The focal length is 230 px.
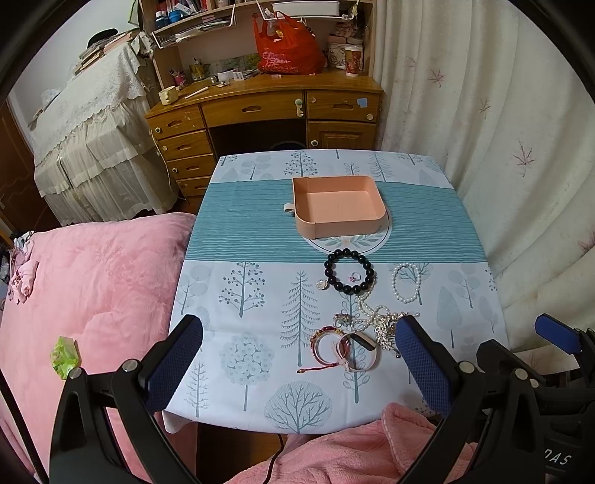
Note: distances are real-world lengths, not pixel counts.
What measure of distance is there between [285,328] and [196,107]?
1069mm

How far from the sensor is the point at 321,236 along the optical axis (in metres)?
0.443

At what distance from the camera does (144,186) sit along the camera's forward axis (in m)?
1.132

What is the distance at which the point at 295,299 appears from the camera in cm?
38.4

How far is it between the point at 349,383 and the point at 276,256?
26.0 cm

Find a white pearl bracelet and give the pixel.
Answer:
(406, 299)

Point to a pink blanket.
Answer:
(92, 279)

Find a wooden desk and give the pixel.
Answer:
[260, 111]

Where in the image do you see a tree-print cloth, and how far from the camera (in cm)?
(260, 290), 39.6 cm

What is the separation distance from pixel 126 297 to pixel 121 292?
3.3cm

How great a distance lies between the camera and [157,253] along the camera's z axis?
0.619 metres

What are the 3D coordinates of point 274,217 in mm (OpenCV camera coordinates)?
(-47, -76, 483)

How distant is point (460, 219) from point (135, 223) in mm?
1032

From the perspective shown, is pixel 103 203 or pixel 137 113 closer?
pixel 137 113

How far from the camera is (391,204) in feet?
1.595

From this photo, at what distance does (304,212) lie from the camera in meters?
0.481

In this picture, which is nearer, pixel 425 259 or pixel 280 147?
pixel 425 259

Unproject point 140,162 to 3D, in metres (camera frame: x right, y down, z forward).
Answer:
(-0.904, -0.521, 1.028)

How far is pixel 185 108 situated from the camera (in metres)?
0.858

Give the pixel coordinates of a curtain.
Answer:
[520, 149]

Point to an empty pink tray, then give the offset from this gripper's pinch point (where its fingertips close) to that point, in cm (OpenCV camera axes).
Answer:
(336, 225), offset (7.5, -8.5, 28.5)

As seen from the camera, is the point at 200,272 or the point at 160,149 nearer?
the point at 200,272

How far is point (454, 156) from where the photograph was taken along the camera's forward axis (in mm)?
487
